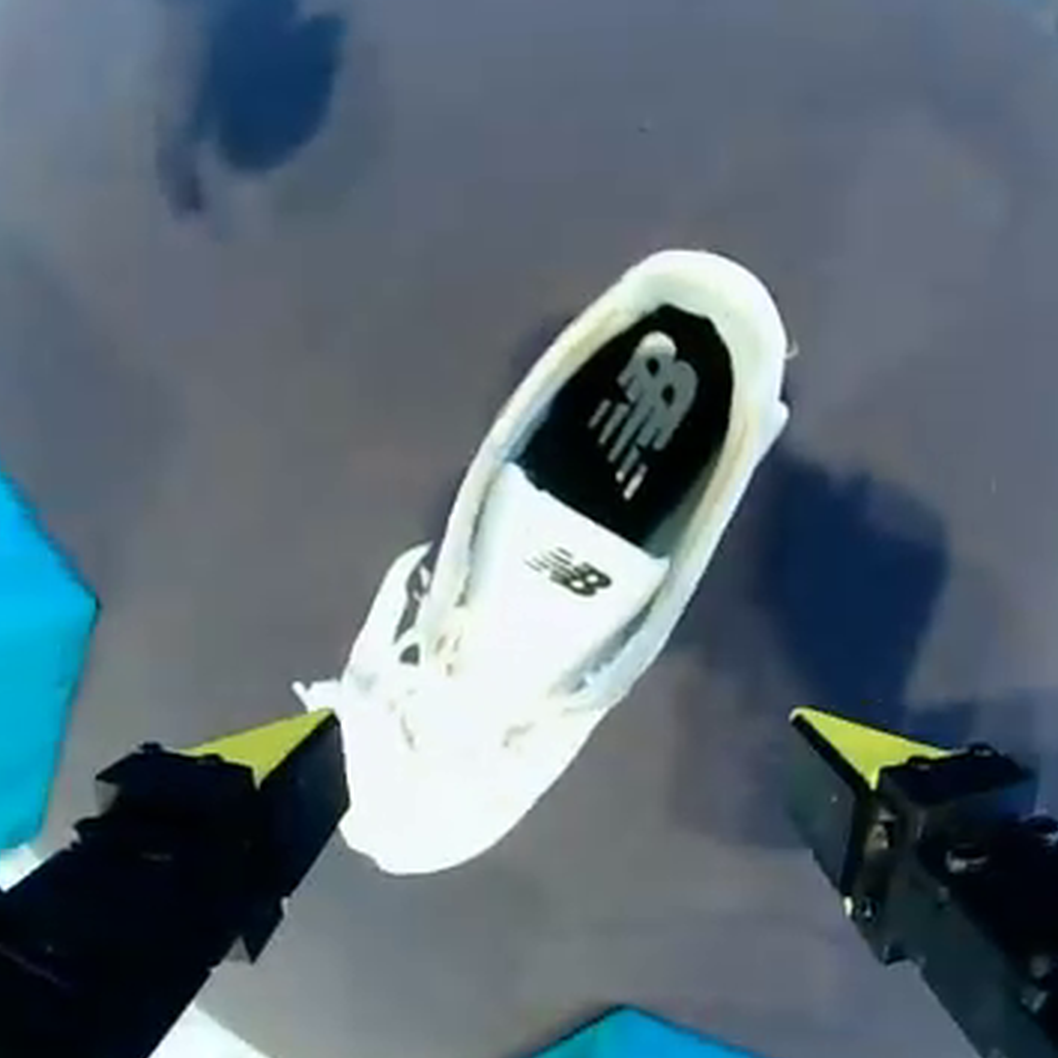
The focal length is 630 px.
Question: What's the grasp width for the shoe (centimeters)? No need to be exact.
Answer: 8

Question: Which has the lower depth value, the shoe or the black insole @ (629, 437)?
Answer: shoe

